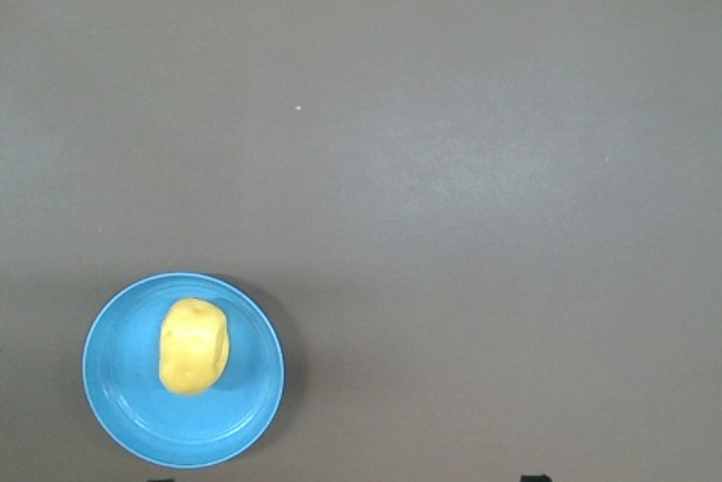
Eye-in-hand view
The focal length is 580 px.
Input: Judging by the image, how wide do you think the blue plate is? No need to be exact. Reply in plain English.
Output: roughly 0.20 m
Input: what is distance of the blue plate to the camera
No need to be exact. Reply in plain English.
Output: Depth: 0.59 m.
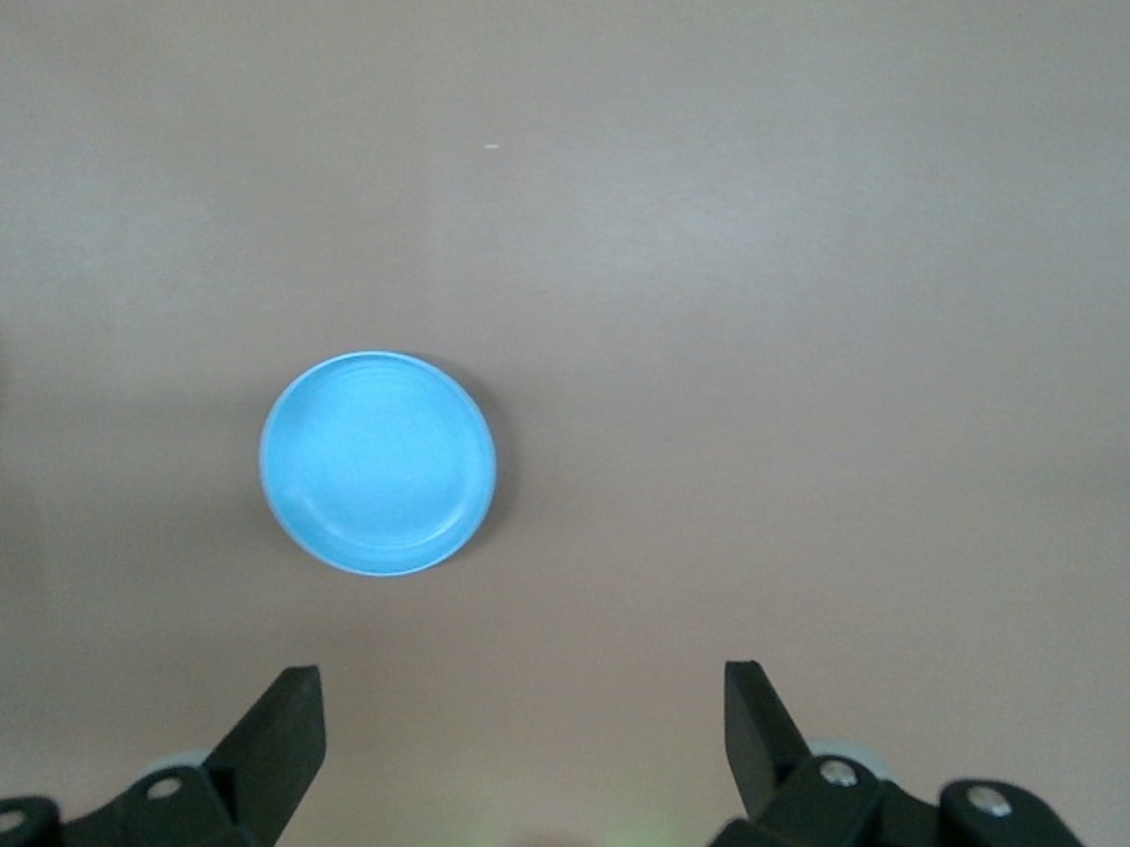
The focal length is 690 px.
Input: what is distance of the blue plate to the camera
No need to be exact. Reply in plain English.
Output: Depth: 0.60 m.
